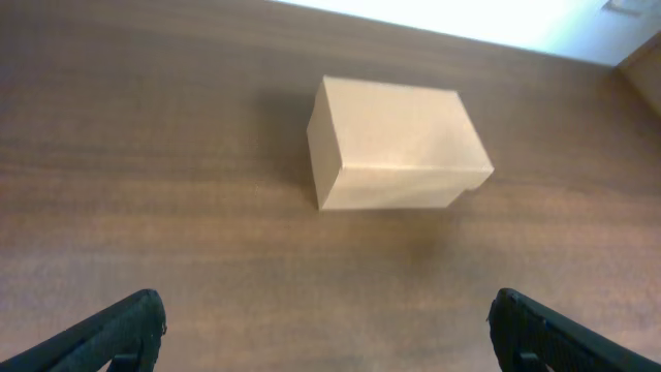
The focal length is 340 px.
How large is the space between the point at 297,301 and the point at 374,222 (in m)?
0.144

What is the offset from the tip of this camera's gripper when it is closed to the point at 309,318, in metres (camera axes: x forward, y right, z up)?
(0.262, -0.023, -0.107)

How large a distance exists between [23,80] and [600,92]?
1.132 metres

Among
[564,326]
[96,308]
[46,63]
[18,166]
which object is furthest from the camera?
[46,63]

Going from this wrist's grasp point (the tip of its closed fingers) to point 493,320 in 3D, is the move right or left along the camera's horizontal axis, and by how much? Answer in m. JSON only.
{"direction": "right", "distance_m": 0.047}

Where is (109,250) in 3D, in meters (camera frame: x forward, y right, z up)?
(0.339, -0.226, -0.065)

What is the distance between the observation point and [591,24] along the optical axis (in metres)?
0.799

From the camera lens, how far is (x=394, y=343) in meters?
0.367

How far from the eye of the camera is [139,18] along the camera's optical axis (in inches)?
20.67

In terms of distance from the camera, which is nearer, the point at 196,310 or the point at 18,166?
the point at 196,310

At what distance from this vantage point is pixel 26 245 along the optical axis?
12.63 inches

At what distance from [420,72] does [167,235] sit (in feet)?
1.747

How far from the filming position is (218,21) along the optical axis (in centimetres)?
57.2

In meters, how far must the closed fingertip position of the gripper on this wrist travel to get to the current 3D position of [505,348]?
0.049

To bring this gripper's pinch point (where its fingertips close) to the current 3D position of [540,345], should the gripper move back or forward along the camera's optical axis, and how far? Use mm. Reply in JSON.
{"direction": "back", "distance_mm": 21}

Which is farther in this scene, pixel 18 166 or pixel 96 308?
pixel 18 166

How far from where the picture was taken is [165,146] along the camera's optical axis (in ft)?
1.368

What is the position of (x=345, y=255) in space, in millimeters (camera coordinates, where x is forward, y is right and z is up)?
(407, 17, -84)

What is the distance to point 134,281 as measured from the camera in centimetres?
32.9

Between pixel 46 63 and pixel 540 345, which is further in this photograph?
pixel 46 63

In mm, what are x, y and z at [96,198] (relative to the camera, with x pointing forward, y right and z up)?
(361, -255, -13)

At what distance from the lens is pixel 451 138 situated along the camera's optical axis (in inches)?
16.22

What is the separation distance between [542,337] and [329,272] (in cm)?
32.7

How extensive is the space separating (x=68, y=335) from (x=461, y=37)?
34.46 inches

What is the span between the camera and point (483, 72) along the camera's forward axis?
718 millimetres

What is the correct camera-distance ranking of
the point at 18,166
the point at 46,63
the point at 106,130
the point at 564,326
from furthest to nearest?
the point at 46,63, the point at 106,130, the point at 18,166, the point at 564,326

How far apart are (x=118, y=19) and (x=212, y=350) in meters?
0.505
